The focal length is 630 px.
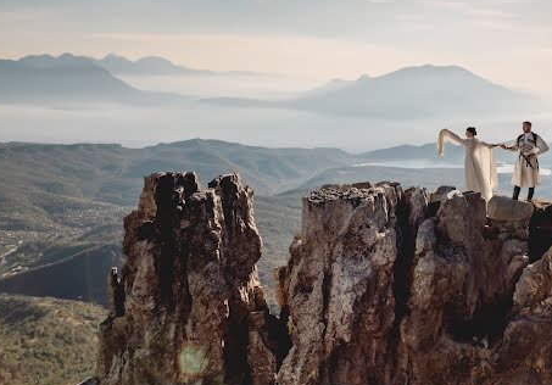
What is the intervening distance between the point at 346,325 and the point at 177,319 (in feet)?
25.5

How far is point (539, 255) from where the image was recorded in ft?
86.7

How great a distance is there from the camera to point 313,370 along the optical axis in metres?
26.2

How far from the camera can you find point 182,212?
2902 centimetres

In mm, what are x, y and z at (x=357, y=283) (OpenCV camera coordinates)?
(3409, 3769, 25982)

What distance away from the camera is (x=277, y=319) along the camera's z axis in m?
29.6

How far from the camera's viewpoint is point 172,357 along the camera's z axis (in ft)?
92.8

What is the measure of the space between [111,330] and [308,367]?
32.0 feet

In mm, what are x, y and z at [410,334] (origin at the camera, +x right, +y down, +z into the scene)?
(5559, 5876, 25736)

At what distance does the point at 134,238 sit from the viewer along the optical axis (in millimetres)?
29650

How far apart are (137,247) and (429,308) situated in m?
13.4

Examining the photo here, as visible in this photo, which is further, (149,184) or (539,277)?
(149,184)

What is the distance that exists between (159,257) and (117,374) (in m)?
5.53

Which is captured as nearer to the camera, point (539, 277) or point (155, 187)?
point (539, 277)

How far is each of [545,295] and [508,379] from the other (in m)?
3.74

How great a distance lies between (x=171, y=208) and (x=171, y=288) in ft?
11.8

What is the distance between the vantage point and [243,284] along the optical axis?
1176 inches

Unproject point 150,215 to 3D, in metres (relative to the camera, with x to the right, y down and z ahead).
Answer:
(-5.69, 1.03, 29.55)

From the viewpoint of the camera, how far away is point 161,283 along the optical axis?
2915 cm

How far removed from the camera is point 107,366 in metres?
30.0
